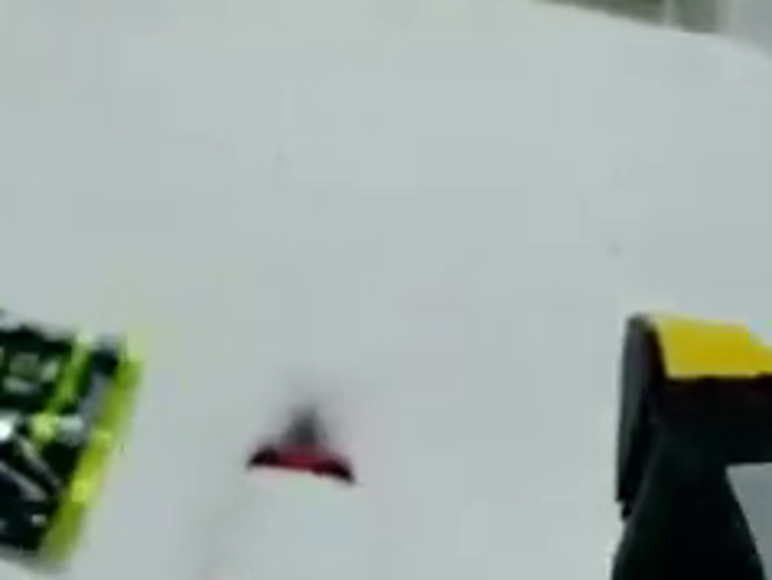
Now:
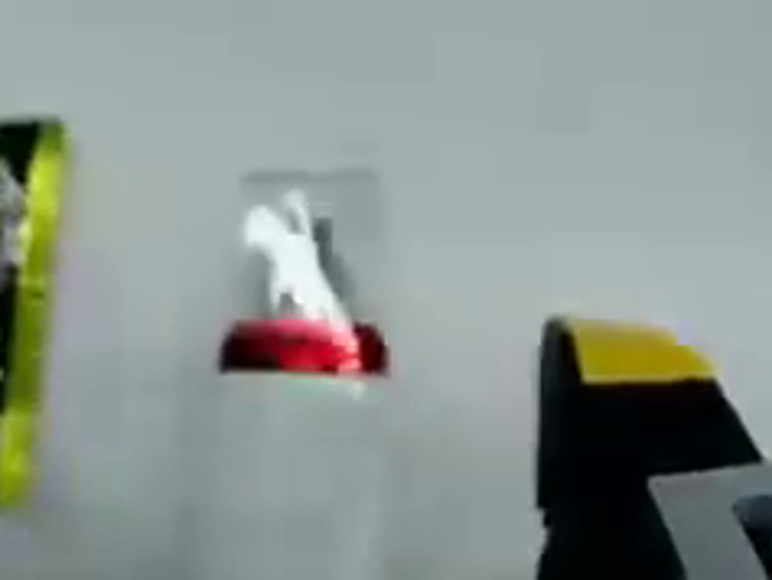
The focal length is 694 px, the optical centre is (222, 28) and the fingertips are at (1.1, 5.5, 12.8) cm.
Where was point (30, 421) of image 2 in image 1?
[78, 524]
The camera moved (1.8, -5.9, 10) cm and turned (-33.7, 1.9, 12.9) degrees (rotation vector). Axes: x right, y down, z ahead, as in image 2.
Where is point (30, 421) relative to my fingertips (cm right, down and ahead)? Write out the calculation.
In image 1: (78, 524)
Lens distortion: too large to triangulate
Depth by eye ~ 15.8 cm
Right of the camera ~ -5.1 cm
Down from the camera ~ 10.5 cm
Offset = (right, down, depth) - fingertips = (-5.1, 10.5, 15.8) - (1.1, 5.5, 12.8) = (-6.2, 5.0, 3.0) cm
Is that point where the fingertips would close? no
